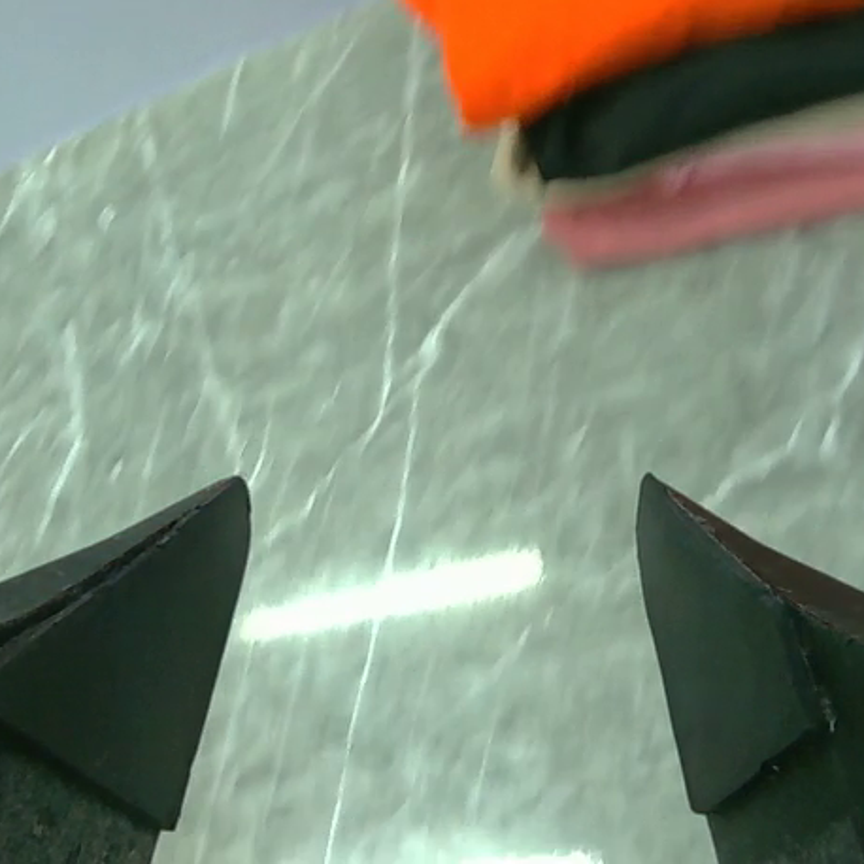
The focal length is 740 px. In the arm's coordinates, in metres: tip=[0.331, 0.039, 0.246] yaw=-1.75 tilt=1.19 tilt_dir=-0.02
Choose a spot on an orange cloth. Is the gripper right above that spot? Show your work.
Orange cloth: pixel (532, 29)
Spot straight below the gripper: (637, 573)
Error right in the picture ≈ -0.011 m
Error up in the picture ≈ 0.223 m
Picture right, in the arm's axes = (cos(yaw), sin(yaw)) = (cos(-1.75), sin(-1.75)) = (-0.178, -0.984)
Picture up, in the arm's axes = (-sin(yaw), cos(yaw)) = (0.984, -0.178)
Move = error right × picture right + error up × picture up = -0.011 × (-0.178, -0.984) + 0.223 × (0.984, -0.178) = (0.221, -0.029) m
New position = tip + move = (0.331, 0.039) + (0.221, -0.029) = (0.552, 0.010) m
Length of the move = √(0.221² + (-0.029)²) = 0.223 m
Lined up (within 0.02 m)? 0.223 ≥ 0.02, so no
